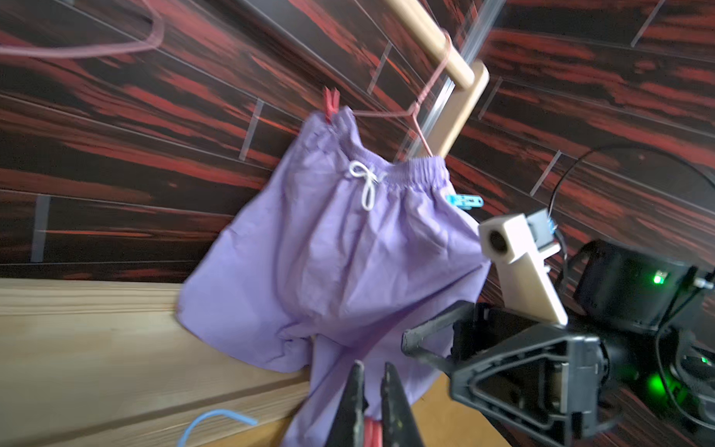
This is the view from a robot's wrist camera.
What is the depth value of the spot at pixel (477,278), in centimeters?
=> Roughly 30.0 cm.
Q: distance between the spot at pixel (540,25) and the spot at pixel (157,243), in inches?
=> Roughly 38.1 in.
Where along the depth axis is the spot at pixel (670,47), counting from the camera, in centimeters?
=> Roughly 48.9 cm.
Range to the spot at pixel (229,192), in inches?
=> Roughly 20.3 in.
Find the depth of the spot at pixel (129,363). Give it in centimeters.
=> Roughly 36.7 cm.
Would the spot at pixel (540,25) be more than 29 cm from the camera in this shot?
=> Yes.
